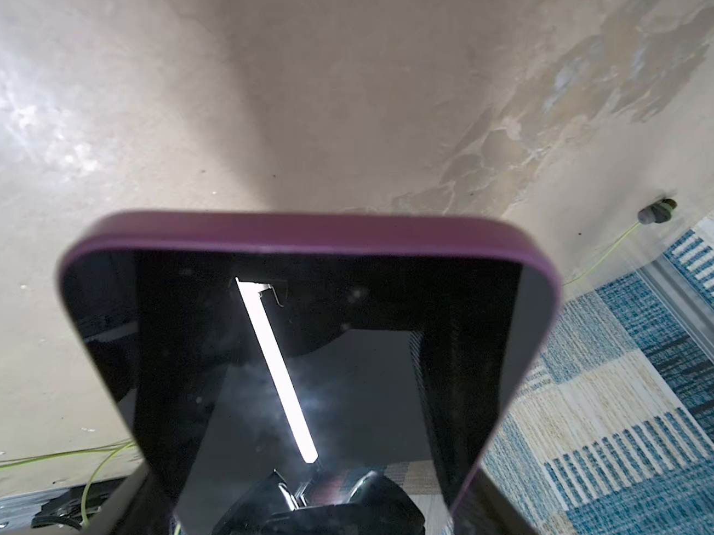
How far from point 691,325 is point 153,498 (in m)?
0.717

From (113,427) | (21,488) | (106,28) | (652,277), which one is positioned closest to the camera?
(106,28)

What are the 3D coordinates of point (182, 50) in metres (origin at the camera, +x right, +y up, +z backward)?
(-0.038, 0.044, -0.075)

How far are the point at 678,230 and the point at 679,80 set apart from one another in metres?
0.373

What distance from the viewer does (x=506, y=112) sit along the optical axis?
141 mm

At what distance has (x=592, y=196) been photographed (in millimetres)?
248

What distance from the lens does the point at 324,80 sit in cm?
9.7

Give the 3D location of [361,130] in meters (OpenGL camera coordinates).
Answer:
(0.001, 0.041, -0.117)

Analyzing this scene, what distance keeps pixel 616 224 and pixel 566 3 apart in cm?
26.7

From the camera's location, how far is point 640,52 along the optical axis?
14.6 cm

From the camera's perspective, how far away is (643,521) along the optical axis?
53.3cm

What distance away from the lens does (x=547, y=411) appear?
597 mm

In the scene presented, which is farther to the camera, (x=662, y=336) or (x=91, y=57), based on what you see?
(x=662, y=336)

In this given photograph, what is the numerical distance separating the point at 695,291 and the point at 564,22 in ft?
2.014

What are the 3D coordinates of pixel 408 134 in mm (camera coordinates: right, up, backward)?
(17, 42, -127)

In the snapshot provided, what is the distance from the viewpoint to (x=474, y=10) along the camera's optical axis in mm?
100

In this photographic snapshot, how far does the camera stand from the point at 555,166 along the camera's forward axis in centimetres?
19.2

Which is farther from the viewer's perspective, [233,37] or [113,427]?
[113,427]

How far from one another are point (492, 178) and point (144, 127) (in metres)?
0.146

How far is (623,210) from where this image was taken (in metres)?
0.305

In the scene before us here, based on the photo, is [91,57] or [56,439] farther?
[56,439]

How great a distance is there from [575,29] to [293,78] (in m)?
0.092

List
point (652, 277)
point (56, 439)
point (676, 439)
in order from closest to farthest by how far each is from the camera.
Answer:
1. point (56, 439)
2. point (676, 439)
3. point (652, 277)
